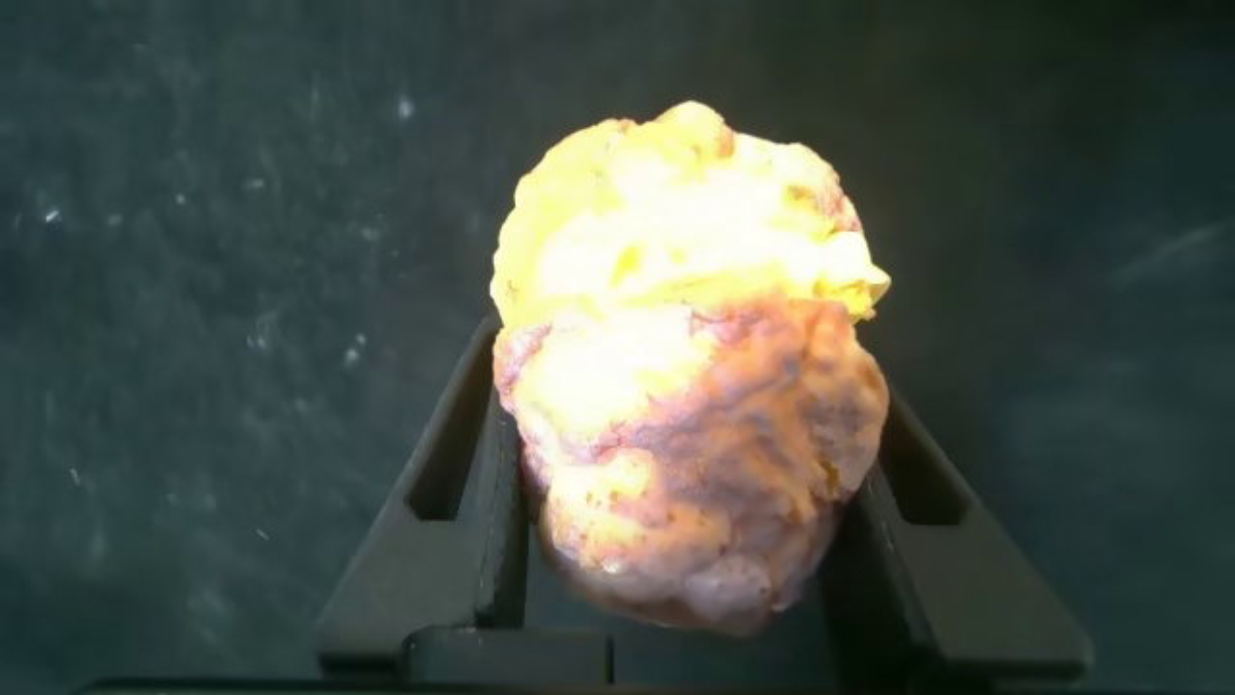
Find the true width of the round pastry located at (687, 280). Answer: 5.2 cm
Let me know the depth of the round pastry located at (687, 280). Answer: 7.9 cm
